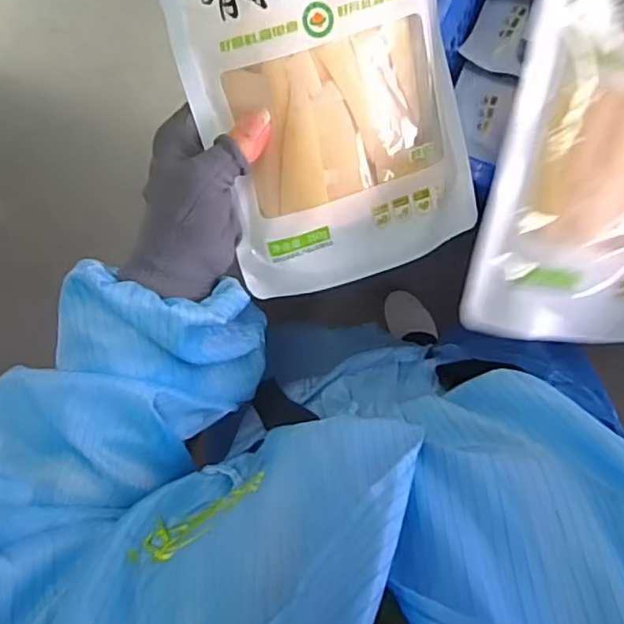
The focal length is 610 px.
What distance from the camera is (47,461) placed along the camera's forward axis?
35.3 centimetres

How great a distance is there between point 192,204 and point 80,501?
18.0cm

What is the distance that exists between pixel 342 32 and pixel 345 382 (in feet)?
0.88

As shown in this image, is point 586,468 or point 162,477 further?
point 162,477

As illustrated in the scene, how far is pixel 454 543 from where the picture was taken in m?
0.25

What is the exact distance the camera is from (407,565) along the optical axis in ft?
0.82

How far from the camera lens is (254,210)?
0.37 metres

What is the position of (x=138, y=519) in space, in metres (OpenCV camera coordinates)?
(-0.087, 0.102, 0.315)

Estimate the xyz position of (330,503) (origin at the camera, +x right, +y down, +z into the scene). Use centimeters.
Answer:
(0.8, 8.1, 27.0)

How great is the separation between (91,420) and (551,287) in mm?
275

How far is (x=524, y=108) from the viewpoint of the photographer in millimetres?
338

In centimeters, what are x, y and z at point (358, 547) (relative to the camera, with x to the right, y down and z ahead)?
(1.7, 8.6, 23.6)

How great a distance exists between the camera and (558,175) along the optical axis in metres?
0.34

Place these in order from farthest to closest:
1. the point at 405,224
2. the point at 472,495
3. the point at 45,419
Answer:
the point at 405,224, the point at 45,419, the point at 472,495

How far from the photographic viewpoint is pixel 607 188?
346 millimetres

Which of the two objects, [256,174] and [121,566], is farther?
[256,174]

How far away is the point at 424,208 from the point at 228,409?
18.4 centimetres

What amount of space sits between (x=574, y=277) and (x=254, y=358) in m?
0.21

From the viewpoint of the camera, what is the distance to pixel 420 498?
0.27m

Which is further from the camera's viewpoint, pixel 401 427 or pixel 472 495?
pixel 401 427

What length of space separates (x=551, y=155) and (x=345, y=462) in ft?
0.68

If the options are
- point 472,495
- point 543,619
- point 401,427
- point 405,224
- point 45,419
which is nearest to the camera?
point 543,619

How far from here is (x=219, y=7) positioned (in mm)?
311
